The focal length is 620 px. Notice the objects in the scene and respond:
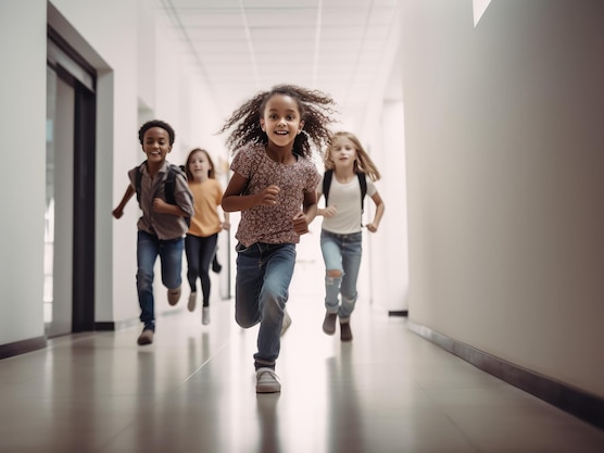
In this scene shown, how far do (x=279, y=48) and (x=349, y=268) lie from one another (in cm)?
425

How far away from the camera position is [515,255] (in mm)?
2572

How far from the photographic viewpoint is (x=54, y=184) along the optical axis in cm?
533

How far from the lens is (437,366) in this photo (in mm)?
3138

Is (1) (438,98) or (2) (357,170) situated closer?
(1) (438,98)

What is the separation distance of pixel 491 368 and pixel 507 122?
1.11 m

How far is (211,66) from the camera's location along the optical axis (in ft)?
28.3

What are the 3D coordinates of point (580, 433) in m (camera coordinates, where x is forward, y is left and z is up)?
(1.76, -0.78, -0.58)

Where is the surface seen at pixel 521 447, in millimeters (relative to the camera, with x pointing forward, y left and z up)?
(1626, -571, -573)

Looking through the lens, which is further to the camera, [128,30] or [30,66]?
[128,30]

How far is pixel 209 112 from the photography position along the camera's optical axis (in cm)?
1072

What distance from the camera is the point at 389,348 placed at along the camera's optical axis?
3.96 m

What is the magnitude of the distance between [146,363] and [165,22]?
4.93m

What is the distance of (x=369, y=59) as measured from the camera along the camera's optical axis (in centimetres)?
835

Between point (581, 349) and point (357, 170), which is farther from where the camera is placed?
point (357, 170)

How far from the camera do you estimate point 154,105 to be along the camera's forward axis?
23.4 ft

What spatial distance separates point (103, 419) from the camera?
196 cm

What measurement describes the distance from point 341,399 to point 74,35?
12.3 ft

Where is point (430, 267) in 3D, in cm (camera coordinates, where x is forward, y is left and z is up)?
(441, -91, -29)

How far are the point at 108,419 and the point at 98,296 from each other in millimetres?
3702

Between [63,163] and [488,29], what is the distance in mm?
3927

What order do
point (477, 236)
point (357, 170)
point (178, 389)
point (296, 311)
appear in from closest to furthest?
point (178, 389), point (477, 236), point (357, 170), point (296, 311)

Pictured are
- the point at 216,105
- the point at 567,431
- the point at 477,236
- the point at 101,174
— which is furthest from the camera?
the point at 216,105
